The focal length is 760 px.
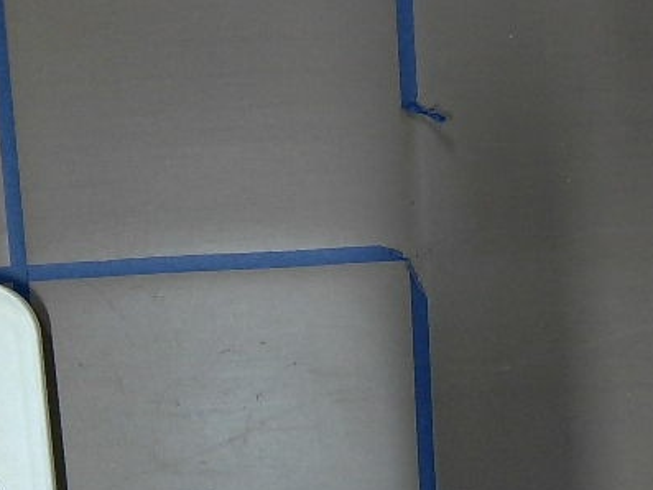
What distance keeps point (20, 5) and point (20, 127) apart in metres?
0.07

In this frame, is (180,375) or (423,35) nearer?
(423,35)

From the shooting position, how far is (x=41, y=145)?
1.542 ft

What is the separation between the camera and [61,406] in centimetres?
48.4

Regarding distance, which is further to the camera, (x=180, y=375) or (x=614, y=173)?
(x=180, y=375)

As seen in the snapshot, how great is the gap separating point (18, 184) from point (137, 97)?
3.51 inches

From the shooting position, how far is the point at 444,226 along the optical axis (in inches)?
17.82

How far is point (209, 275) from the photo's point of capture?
1.536 feet

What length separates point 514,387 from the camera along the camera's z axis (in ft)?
1.50

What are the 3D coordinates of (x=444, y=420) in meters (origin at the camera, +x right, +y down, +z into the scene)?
(0.073, 0.107, 0.463)

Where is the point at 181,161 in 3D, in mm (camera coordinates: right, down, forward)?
(-86, -50, 463)

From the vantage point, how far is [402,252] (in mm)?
456

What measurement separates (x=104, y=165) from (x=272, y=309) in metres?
0.13

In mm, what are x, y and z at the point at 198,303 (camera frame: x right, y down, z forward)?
(-77, 35, 470)

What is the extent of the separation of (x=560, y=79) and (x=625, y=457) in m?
0.23

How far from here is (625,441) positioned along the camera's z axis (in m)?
0.46

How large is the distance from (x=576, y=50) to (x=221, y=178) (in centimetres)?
22.4

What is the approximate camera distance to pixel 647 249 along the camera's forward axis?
0.44 m

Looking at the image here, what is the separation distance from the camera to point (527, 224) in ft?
1.47

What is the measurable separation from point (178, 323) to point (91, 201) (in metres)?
0.09
